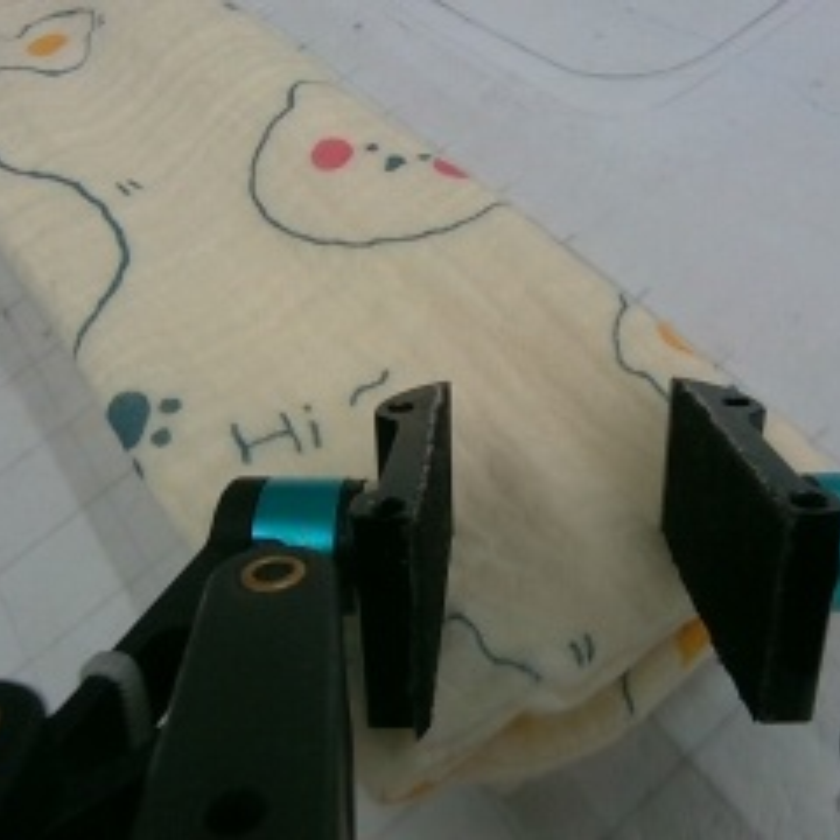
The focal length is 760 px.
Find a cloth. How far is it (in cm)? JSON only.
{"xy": [274, 267], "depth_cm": 13.3}
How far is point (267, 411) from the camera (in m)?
0.113
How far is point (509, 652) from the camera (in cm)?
8.9
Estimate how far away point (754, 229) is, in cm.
13.9
